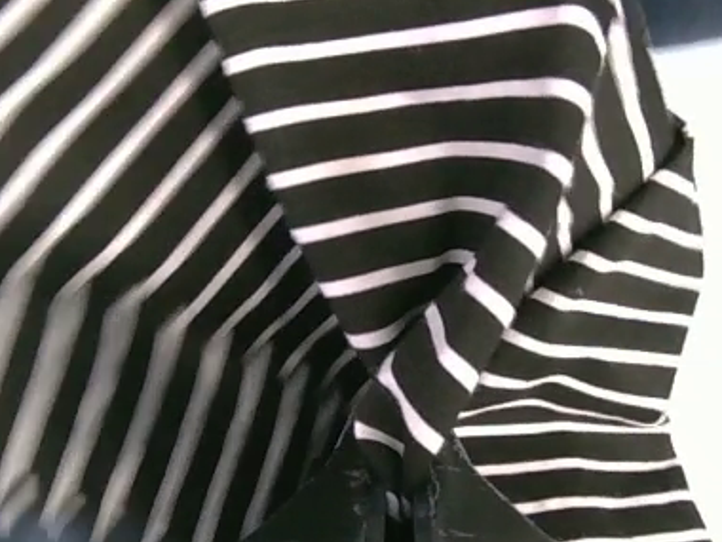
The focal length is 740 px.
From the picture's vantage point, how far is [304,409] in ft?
0.53

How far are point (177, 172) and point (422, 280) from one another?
0.05m

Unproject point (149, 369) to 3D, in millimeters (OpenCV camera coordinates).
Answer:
(-44, 21, 155)

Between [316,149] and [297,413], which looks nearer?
[316,149]

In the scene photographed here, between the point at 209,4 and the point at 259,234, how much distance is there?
4.4 cm

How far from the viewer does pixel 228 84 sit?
0.482 feet

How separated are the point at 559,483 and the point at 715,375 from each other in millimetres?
77

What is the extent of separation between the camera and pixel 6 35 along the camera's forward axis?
0.14 meters

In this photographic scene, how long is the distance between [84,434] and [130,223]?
4.5cm

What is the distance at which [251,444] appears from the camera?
160 mm

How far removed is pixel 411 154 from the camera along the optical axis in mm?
134

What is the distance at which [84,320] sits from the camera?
0.497ft

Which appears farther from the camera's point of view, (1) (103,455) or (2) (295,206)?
(1) (103,455)

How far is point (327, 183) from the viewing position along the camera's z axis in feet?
0.44

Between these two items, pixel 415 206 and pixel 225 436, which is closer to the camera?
pixel 415 206

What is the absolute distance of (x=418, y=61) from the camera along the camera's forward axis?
5.19 inches

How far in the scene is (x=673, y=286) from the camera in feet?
0.53

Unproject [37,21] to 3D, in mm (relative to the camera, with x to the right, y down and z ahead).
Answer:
(-57, -44, 139)

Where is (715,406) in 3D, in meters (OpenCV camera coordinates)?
(0.104, 0.040, 0.209)

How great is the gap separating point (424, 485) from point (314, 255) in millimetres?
52

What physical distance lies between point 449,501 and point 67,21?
0.11 m
